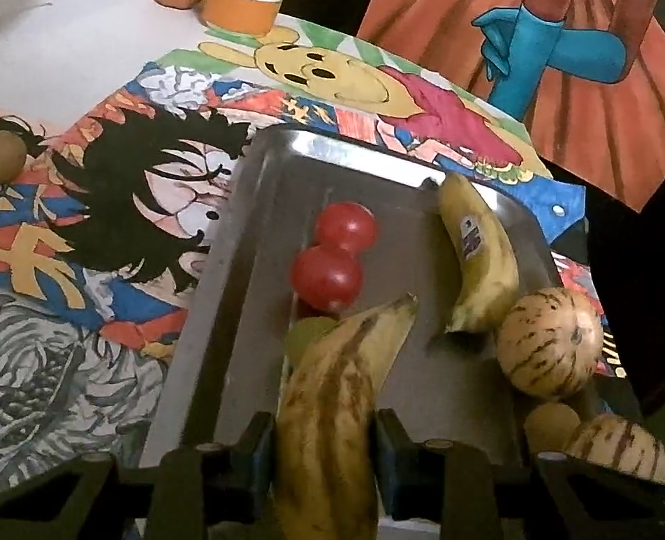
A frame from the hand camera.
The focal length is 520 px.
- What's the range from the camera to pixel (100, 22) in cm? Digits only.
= 42.3
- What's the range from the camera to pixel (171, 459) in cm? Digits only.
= 9.2
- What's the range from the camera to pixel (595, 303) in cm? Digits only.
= 34.0
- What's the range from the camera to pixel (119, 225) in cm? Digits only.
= 23.8
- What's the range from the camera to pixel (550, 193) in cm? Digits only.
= 39.8
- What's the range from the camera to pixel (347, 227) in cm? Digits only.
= 26.5
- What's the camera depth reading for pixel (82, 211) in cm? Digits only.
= 23.5
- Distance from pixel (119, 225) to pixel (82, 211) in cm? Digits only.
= 2.1
